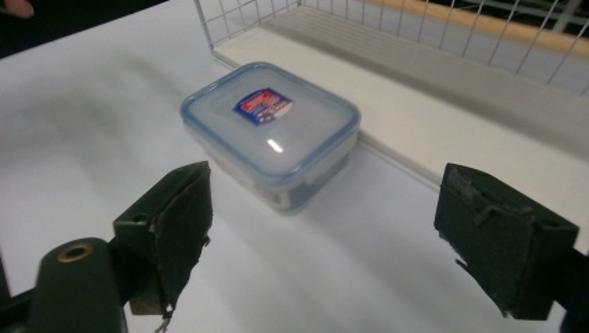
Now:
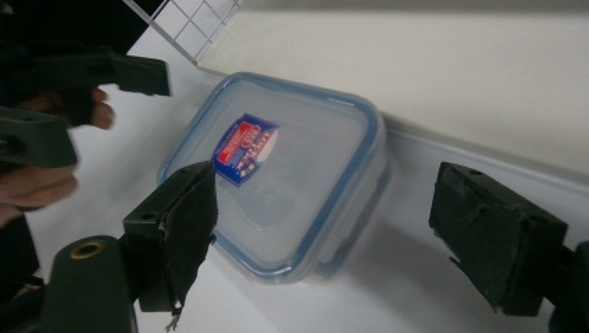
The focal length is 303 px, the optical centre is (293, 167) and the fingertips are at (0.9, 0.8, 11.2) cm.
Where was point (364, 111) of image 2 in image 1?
[352, 111]
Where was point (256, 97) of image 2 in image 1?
[277, 81]
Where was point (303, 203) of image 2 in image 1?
[300, 146]
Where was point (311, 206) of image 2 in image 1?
[306, 148]
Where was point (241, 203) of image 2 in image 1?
[255, 136]
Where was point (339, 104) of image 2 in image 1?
[336, 103]
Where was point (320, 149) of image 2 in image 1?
[319, 121]
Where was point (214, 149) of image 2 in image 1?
[239, 100]
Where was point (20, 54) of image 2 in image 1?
out of view
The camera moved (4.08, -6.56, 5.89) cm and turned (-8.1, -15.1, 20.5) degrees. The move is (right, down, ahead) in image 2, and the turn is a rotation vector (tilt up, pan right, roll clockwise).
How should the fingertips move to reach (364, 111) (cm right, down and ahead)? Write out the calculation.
Same point in image 1: (352, 111)
Lens distortion: small
With the camera's turn undone = (352, 111) rotated by (8.1, 15.1, -20.5) degrees = (409, 24)
Parallax in y = 24 - 111 = -87 px
Pixels from centre = 24 - 167 = -143 px
Depth = (focal length * move down - pixels from centre * move ahead) / parallax = (303 * (-6.56) - (-143) * 5.89) / (-87) = (-1987.68 - (-842.27)) / (-87) = -1145.41 / (-87) = 13.2 cm
Right of the camera = (x - centre x) * depth / focal length = (364 - 293) * 13.2 / 303 = 3.1 cm
Down from the camera = (y - centre y) * depth / focal length = (111 - 167) * 13.2 / 303 = -2.4 cm
From the fingertips = (right, down, depth) - fingertips = (3.1, -2.4, 13.2) - (0.9, 0.8, 11.2) = (2.2, -3.2, 2.0) cm
Would the fingertips close on that exact spot? no
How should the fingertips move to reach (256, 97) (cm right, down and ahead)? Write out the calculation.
Same point in image 1: (277, 81)
Lens distortion: small
With the camera's turn undone = (277, 81) rotated by (8.1, 15.1, -20.5) degrees = (318, 30)
Parallax in y = 30 - 97 = -67 px
Pixels from centre = 30 - 167 = -137 px
Depth = (focal length * move down - pixels from centre * move ahead) / parallax = (303 * (-6.56) - (-137) * 5.89) / (-67) = (-1987.68 - (-806.93)) / (-67) = -1180.75 / (-67) = 17.6 cm
Right of the camera = (x - centre x) * depth / focal length = (256 - 293) * 17.6 / 303 = -2.1 cm
Down from the camera = (y - centre y) * depth / focal length = (97 - 167) * 17.6 / 303 = -4.1 cm
From the fingertips = (right, down, depth) - fingertips = (-2.1, -4.1, 17.6) - (0.9, 0.8, 11.2) = (-3.0, -4.9, 6.4) cm
Would the fingertips close on that exact spot? no
